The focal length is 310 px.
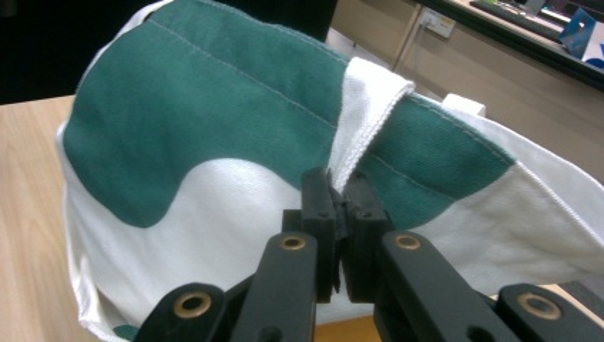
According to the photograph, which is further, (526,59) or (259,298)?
(526,59)

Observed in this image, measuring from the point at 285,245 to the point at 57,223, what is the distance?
15.40 inches

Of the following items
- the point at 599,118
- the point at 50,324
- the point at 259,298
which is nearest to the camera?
the point at 259,298

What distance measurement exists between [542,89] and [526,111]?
0.11 meters

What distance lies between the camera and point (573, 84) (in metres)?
1.26

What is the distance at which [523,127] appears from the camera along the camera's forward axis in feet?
4.73

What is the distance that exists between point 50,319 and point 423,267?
35.5 cm

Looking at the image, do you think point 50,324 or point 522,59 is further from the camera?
point 522,59

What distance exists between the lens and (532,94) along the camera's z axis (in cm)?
137.5

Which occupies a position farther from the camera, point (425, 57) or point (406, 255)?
point (425, 57)

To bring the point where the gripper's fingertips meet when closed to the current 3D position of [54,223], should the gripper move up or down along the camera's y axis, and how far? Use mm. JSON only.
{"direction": "down", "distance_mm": 52}

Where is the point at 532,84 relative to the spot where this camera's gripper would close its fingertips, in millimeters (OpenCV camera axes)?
(1013, -388, 1249)

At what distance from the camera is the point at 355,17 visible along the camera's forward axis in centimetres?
189.9

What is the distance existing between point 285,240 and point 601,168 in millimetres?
1742

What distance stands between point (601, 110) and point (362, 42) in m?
1.21

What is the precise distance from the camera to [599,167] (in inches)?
50.51

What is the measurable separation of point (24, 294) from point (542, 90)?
174.6cm

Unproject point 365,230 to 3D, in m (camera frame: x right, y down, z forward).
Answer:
(0.016, 0.015, 0.076)

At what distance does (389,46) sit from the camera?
5.872 feet

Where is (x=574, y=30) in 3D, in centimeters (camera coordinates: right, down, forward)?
(102.2, -52.4, 115.3)

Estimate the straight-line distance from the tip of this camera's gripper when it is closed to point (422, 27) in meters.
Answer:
1.81

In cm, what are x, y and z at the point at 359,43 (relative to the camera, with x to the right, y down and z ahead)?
(36.6, -80.0, 194.1)

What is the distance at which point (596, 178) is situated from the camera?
1.30 m

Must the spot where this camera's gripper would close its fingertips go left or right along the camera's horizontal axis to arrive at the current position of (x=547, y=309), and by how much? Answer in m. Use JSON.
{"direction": "right", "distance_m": 0.036}

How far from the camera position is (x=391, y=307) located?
2.73 inches

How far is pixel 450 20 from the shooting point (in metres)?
1.51

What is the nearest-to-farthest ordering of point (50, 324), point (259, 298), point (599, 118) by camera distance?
point (259, 298)
point (50, 324)
point (599, 118)
